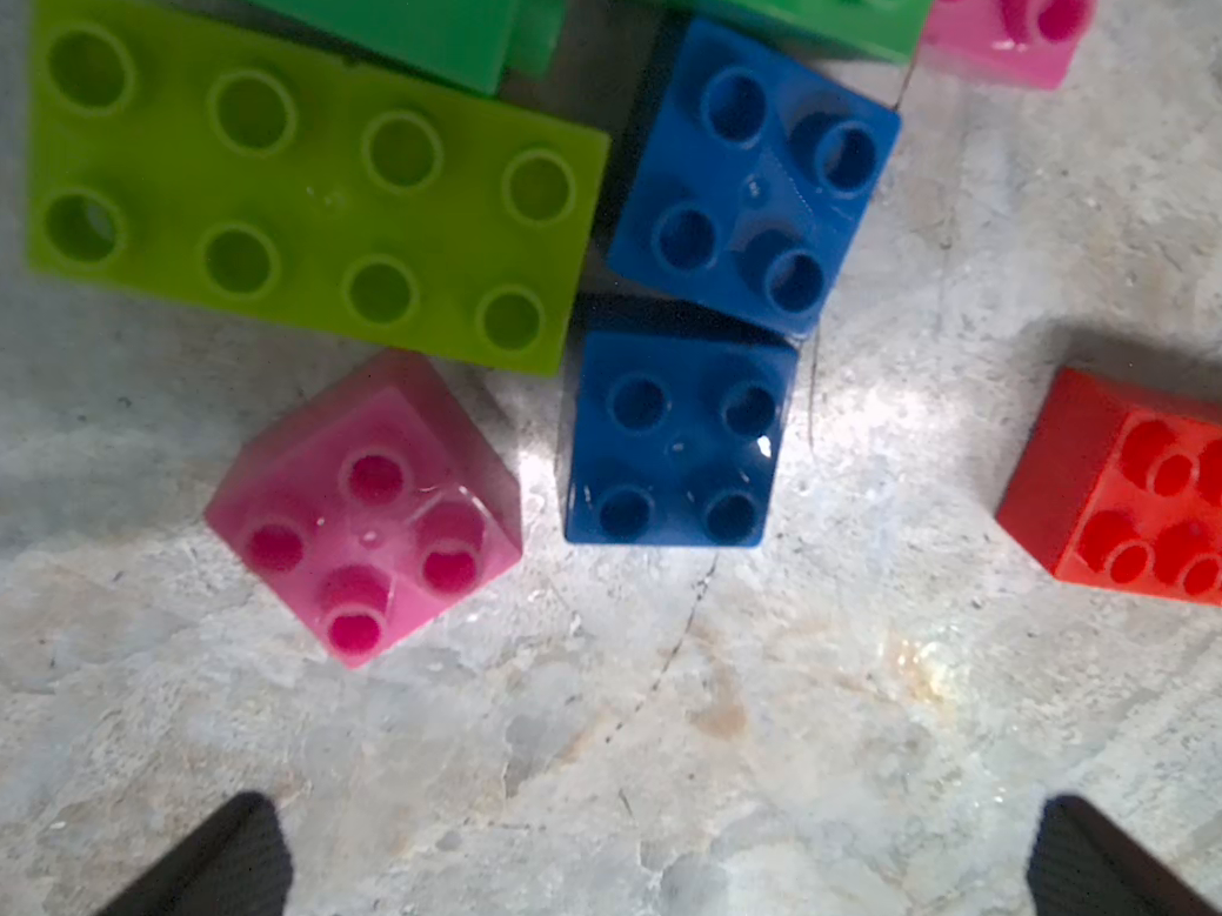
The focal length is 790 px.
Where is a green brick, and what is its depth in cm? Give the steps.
Pixel: (260, 176)
Edge pixels: (264, 317), (325, 53)
Span in pixels = √((325 - 264)² + (317 - 53)²) = 271 px
True span ≈ 3.0 cm
Distance from the camera = focal length · true span / span in pixels = 790 · 3.0 / 271 = 8.7 cm
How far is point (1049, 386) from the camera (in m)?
0.151
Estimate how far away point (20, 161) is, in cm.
10.4
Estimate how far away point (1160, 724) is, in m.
0.191
